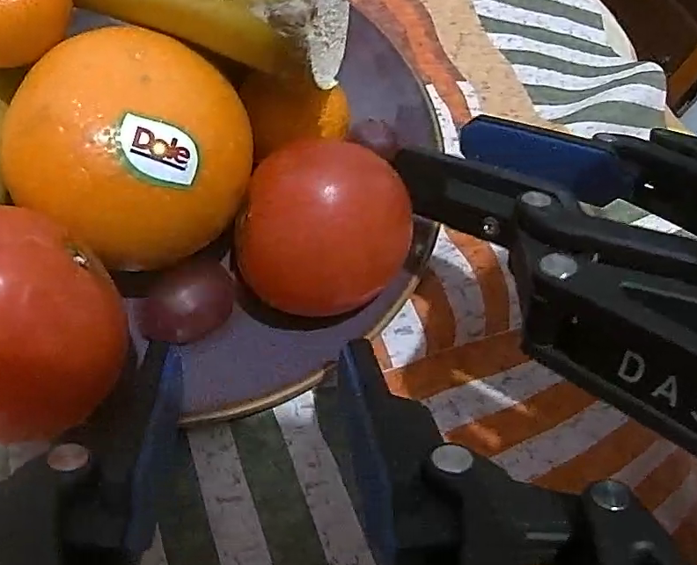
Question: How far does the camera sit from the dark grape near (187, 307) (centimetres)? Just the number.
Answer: 13.4

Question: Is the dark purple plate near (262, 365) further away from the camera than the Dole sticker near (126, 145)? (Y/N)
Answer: Y

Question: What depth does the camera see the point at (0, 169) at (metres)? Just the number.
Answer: 0.117

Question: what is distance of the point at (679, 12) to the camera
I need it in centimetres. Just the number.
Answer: 145.8

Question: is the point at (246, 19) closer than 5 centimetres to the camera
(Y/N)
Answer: N

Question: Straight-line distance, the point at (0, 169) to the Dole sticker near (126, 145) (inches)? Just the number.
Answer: 1.7

